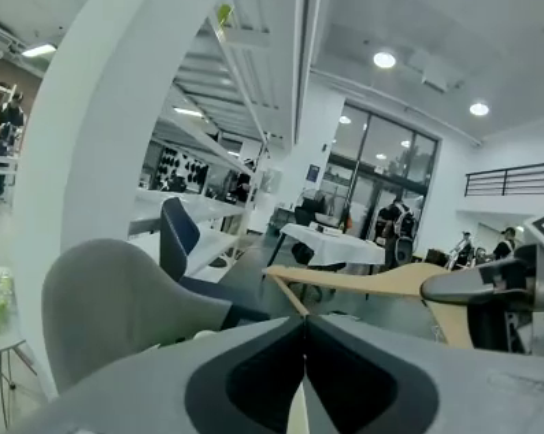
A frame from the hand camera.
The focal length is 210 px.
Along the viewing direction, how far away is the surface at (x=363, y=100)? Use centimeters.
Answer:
514.5 centimeters
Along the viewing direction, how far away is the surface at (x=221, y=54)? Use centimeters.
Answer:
82.8 centimeters
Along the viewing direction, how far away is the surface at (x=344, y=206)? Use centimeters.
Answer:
565.6 centimeters
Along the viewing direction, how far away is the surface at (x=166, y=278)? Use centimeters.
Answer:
46.7 centimeters
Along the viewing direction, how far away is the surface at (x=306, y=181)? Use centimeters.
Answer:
547.2 centimeters
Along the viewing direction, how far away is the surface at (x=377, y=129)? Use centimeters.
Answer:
544.1 centimeters
